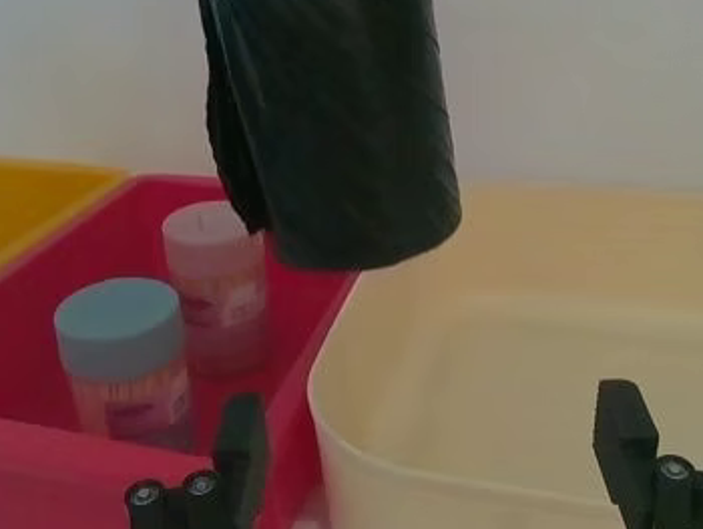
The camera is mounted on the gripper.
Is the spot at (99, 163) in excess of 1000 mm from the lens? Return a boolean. False
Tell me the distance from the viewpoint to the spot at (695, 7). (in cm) About 40.3 cm
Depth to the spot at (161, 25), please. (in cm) About 51.2 cm
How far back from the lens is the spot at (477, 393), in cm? About 39.3 cm
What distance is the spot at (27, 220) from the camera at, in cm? About 53.4 cm
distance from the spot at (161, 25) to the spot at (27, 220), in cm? About 15.7 cm
